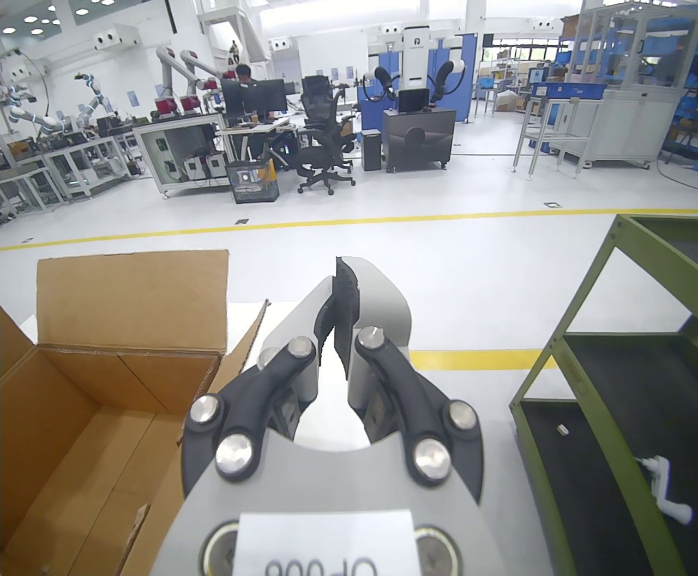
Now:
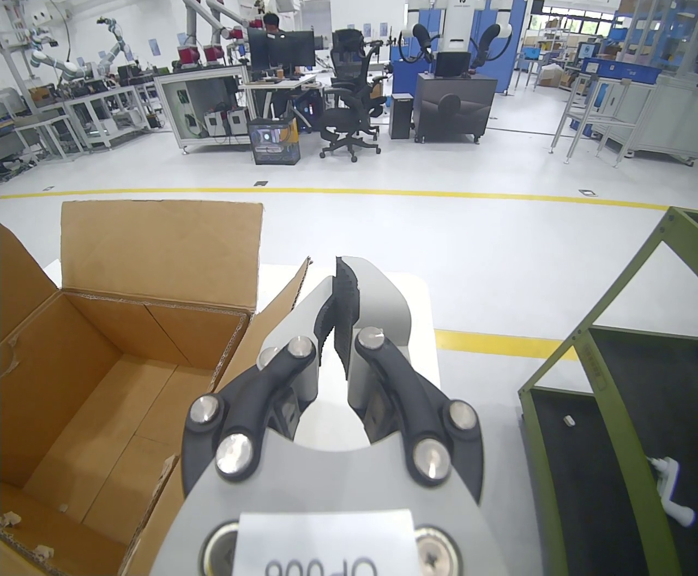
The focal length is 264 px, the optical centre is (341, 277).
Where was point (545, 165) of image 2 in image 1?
[510, 183]
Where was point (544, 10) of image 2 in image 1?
[494, 42]
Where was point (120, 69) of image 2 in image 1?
[99, 120]
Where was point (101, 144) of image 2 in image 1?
[81, 193]
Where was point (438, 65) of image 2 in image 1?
[401, 101]
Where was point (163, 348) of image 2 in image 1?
[140, 397]
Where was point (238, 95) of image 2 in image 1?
[215, 140]
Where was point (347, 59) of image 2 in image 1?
[317, 102]
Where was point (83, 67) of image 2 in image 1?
[62, 121]
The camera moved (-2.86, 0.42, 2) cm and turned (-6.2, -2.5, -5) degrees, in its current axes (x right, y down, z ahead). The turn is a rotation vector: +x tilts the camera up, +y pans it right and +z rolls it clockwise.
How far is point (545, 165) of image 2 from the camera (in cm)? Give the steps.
In image 1: (510, 183)
Lens distortion: too large to triangulate
Estimated depth ≈ 246.0 cm
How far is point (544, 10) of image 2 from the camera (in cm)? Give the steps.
In image 1: (494, 42)
Lens distortion: too large to triangulate
Estimated depth ≈ 421.5 cm
